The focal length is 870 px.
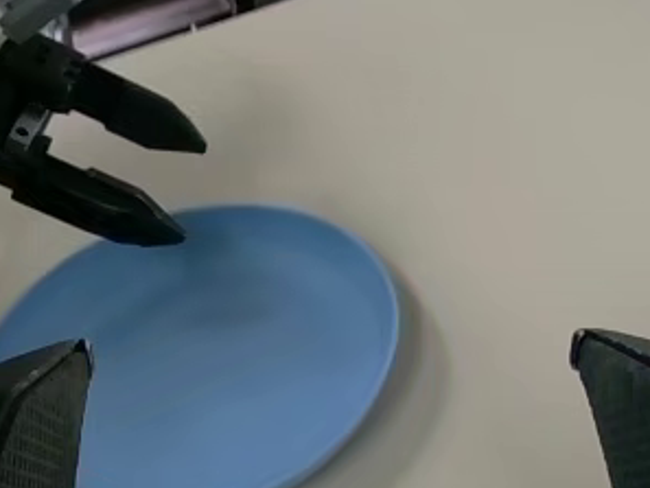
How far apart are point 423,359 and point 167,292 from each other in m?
0.126

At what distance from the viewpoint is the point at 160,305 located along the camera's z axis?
0.388 meters

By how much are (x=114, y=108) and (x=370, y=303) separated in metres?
0.144

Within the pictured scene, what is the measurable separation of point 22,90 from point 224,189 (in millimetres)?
131

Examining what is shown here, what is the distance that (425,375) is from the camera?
1.083 feet

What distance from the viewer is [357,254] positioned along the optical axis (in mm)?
384

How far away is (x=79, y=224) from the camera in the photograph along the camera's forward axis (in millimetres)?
374

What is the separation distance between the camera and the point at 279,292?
0.380 meters

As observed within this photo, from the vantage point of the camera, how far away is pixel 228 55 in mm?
587

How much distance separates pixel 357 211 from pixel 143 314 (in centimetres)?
11.4

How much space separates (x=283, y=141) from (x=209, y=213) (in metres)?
0.087

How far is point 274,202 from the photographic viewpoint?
43.7cm

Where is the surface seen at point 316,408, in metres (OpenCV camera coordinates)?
(-0.004, 0.062, 0.325)

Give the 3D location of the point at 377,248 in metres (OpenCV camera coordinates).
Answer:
(0.023, 0.002, 0.394)

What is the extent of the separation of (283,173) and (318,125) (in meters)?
0.048

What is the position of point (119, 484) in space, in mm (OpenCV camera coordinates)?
(-75, 88, 307)

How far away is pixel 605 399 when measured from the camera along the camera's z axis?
101 mm

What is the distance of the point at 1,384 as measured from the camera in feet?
0.261
